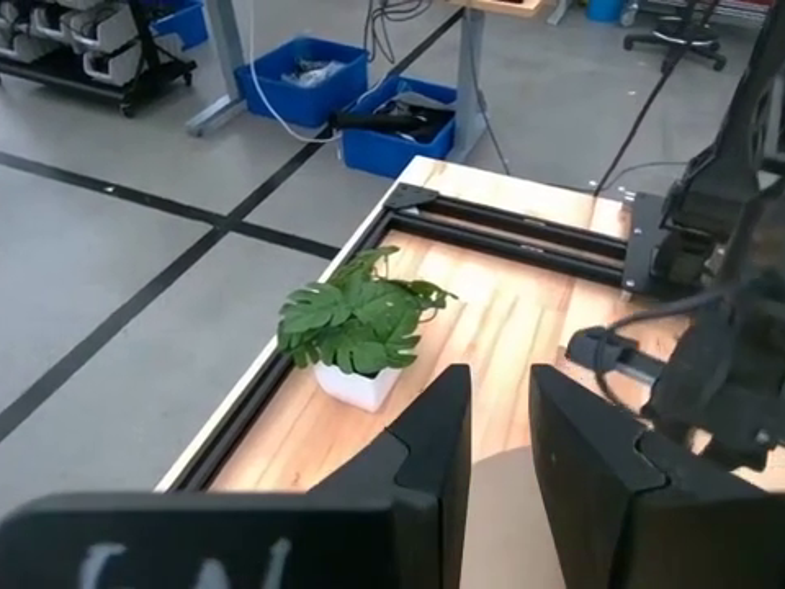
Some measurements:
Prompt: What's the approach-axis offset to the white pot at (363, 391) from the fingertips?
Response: approx. 32 cm

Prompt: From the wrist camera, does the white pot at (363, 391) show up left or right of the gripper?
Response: left

